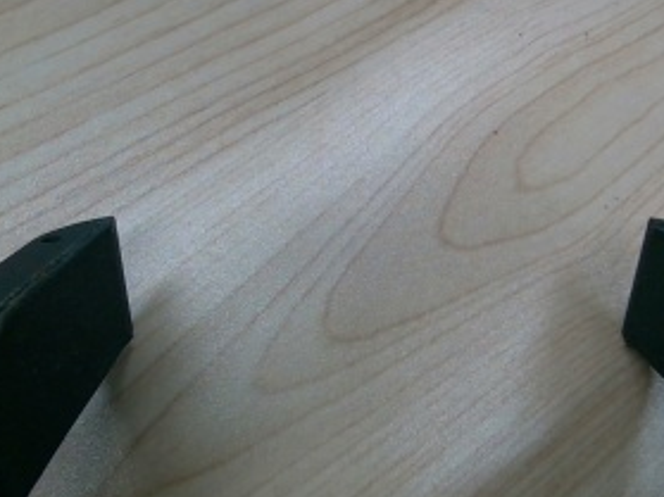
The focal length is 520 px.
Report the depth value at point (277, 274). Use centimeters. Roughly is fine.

12

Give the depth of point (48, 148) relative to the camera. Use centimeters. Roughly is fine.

13

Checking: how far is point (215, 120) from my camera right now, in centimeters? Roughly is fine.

13

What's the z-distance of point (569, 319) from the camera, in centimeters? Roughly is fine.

12

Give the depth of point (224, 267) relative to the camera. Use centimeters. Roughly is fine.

12

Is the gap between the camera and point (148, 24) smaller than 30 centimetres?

yep

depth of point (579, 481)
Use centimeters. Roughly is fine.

10

